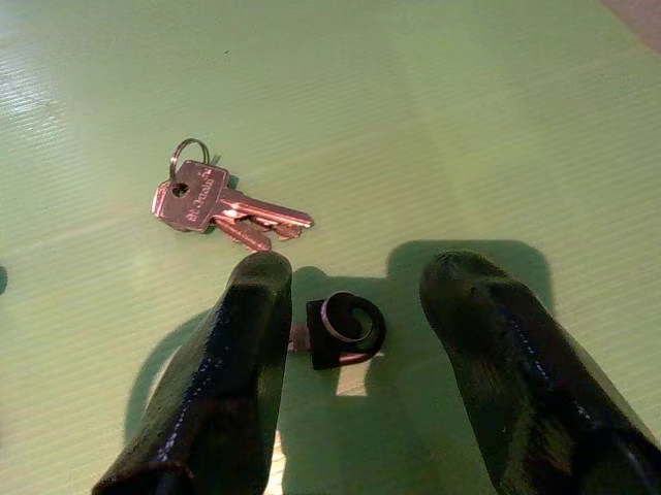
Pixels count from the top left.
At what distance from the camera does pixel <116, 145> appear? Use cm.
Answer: Somewhere near 15.6 centimetres.
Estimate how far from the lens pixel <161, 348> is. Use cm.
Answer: Close to 12.4 centimetres.
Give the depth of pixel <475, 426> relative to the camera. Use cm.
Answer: Maybe 8.4 centimetres.
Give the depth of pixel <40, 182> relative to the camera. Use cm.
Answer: Around 15.1 centimetres.
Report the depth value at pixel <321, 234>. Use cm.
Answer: Somewhere near 13.9 centimetres.
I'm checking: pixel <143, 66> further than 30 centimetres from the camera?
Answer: no
